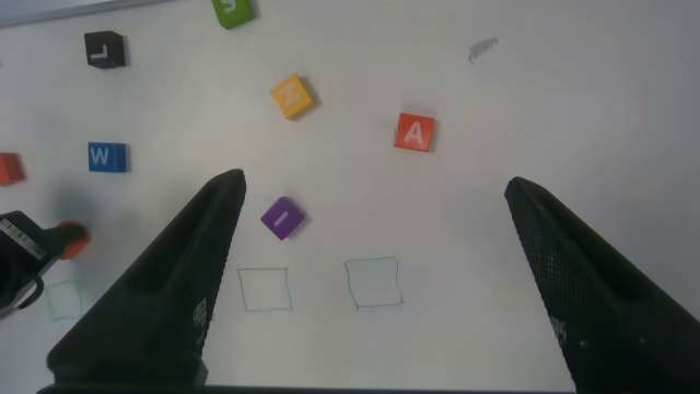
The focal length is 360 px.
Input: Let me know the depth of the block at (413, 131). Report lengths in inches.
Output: 12.1 in.
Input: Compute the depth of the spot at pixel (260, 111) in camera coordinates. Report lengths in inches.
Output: 13.4 in.
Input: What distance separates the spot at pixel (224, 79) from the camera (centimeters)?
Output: 34.1 cm.
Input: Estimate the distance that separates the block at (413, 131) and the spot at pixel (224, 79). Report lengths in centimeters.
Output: 18.8 cm.
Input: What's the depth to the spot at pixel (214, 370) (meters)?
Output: 0.377 m.
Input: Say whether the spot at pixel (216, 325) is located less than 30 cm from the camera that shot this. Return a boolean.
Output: False
